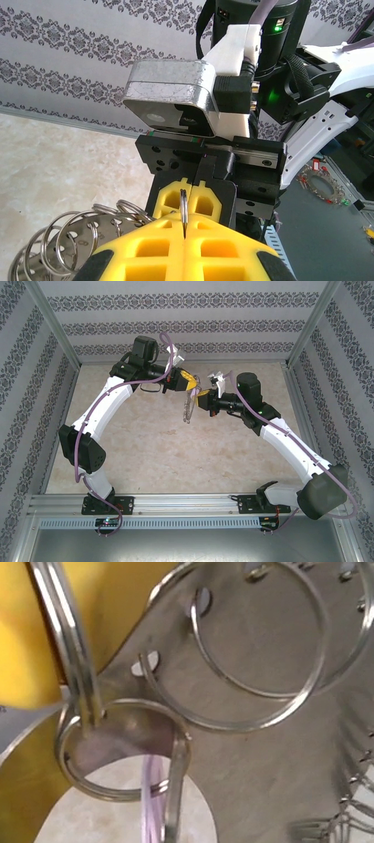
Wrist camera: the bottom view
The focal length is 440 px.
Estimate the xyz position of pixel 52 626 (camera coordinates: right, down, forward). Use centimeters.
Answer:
(-1.4, -0.8, 4.6)

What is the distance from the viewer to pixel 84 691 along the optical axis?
52 mm

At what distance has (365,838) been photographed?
396 mm

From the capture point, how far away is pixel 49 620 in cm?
4.6

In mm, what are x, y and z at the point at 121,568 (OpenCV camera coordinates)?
(-8, -17, 55)

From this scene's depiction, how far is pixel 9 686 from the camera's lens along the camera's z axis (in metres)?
0.053

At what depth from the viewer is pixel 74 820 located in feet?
1.762

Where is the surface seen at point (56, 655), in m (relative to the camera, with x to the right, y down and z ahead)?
(-0.015, -0.005, 0.049)

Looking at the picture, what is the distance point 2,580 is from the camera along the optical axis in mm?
46

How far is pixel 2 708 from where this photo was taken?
727 millimetres

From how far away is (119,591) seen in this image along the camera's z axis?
5.6cm

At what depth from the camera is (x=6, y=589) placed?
0.045 meters
